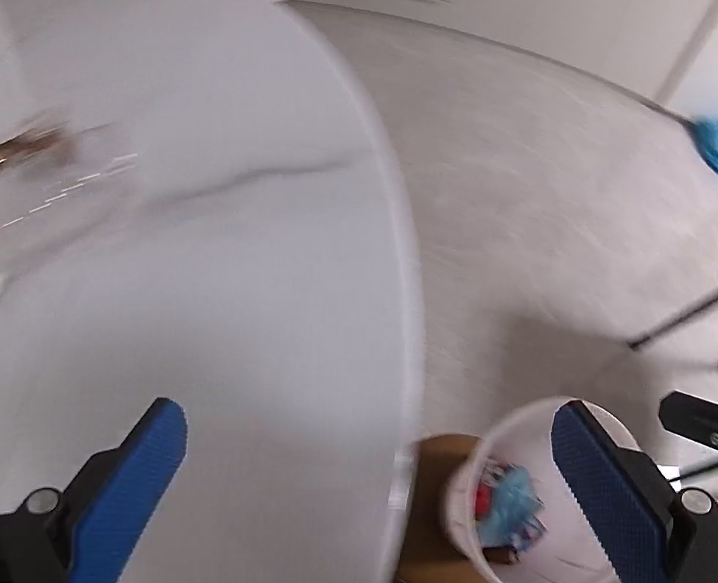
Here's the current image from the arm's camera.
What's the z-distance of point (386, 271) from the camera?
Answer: That's 30.4 cm.
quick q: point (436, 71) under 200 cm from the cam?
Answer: yes
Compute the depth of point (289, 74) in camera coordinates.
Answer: Its depth is about 39.4 cm.
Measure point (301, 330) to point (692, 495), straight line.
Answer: My estimate is 23.7 cm.
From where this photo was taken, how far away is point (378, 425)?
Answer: About 25.6 cm from the camera.
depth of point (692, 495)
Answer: Somewhere near 6.5 cm.
